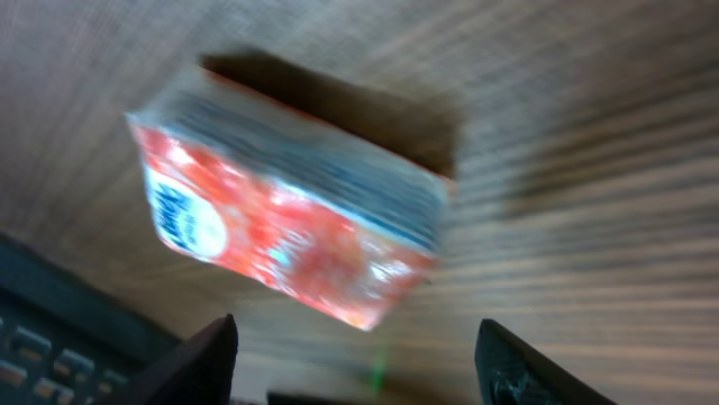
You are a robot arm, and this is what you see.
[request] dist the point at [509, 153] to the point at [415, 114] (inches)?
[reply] 0.9 in
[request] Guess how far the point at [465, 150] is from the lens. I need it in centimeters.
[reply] 8.8 cm
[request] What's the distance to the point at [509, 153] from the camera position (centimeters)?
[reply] 8.5 cm
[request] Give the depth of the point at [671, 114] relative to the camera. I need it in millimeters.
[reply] 67 mm
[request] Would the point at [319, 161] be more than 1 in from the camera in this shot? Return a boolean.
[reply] true
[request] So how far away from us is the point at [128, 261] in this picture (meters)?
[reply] 0.224 m
